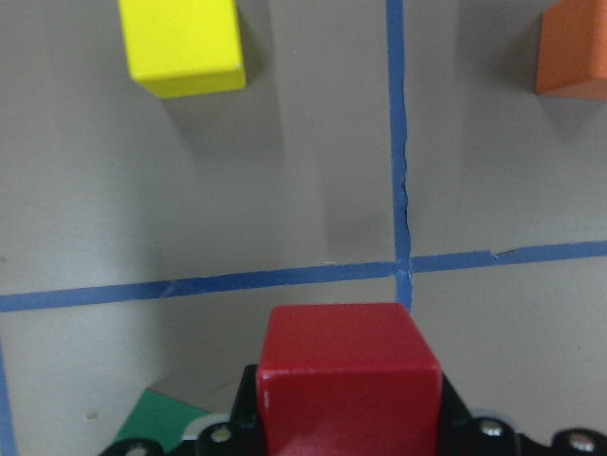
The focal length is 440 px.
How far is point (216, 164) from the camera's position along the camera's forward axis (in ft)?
0.74

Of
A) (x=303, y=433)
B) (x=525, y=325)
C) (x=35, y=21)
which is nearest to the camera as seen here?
(x=303, y=433)

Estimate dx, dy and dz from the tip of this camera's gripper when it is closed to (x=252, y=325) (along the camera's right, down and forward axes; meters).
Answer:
(-0.042, -0.005, 0.079)

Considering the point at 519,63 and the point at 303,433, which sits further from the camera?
the point at 519,63

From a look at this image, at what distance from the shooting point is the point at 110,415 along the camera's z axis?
0.785 ft

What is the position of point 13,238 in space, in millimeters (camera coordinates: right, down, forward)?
(-150, 6, 223)

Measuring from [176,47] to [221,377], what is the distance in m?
0.17

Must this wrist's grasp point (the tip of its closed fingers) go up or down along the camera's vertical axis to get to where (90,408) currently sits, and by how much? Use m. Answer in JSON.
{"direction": "down", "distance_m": 0.040}

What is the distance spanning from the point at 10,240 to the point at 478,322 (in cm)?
25.4

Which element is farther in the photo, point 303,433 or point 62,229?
point 62,229

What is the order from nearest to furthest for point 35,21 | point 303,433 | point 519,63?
1. point 303,433
2. point 35,21
3. point 519,63

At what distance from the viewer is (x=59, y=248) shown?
226 millimetres

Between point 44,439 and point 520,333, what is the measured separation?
27.3 cm

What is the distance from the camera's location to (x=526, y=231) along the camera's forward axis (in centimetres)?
24.4

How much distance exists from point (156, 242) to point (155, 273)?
16 millimetres

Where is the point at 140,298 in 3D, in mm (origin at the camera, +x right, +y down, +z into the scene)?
(-88, 38, 232)

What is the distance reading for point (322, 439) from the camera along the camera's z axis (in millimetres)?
122

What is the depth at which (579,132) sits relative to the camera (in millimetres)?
239

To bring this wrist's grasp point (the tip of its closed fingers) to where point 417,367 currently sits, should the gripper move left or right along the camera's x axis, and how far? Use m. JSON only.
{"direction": "right", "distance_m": 0.019}

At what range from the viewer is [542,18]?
0.23 meters

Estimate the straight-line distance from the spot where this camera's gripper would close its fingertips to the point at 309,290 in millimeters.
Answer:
83

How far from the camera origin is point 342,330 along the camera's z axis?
0.461 ft

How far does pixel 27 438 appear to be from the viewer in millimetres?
238

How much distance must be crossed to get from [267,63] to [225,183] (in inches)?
2.54

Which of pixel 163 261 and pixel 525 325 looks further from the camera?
pixel 525 325

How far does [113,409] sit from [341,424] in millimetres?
171

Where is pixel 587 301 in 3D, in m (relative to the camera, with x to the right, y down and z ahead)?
(0.162, 0.043, 0.253)
